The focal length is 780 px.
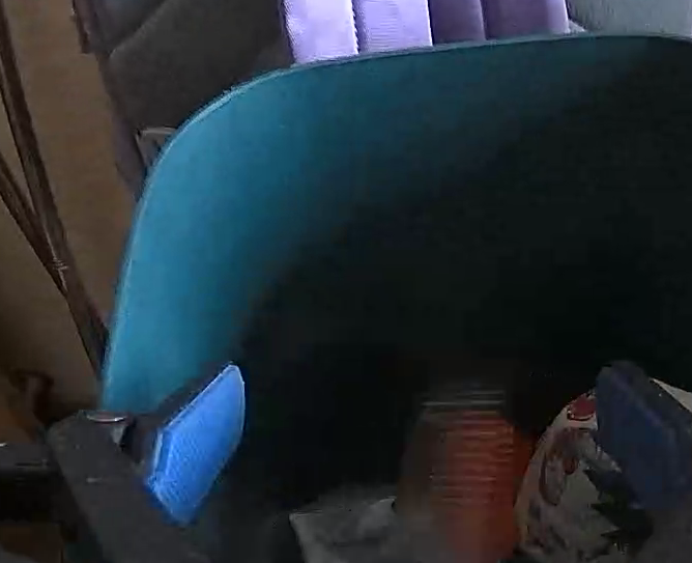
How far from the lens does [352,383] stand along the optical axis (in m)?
0.369

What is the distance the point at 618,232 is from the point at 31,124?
1.392ft

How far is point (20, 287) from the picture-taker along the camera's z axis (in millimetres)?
729

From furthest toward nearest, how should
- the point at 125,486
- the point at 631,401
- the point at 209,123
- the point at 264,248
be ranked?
the point at 264,248
the point at 209,123
the point at 631,401
the point at 125,486

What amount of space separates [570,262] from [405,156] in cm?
9.4

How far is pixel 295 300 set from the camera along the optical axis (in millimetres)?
329

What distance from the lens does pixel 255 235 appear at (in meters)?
0.294

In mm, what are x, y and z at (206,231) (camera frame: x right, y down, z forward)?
(-48, -17, 264)

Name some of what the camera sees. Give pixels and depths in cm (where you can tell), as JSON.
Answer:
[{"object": "clear ribbed plastic tray", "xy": [467, 483]}, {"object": "teal bin", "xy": [535, 162], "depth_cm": 30.0}]

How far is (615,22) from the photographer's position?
314 millimetres

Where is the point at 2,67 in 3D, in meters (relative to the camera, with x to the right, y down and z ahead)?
(-0.249, -0.144, 0.499)

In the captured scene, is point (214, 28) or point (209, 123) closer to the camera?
point (209, 123)

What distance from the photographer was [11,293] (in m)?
0.734

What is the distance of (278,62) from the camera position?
1.041ft

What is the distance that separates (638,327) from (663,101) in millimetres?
113

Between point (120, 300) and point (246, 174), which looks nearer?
point (120, 300)

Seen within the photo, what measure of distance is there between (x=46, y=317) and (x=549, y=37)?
65.0 cm

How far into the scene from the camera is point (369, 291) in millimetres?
342
